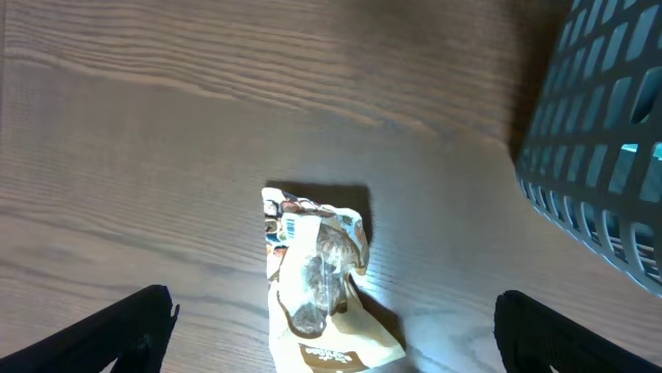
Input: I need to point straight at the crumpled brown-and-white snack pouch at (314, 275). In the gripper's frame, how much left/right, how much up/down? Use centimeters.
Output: The gripper should go 1.9 centimeters left and 16.1 centimeters down.
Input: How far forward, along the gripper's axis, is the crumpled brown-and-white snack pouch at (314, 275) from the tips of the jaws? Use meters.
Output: That'd be 0.201 meters.
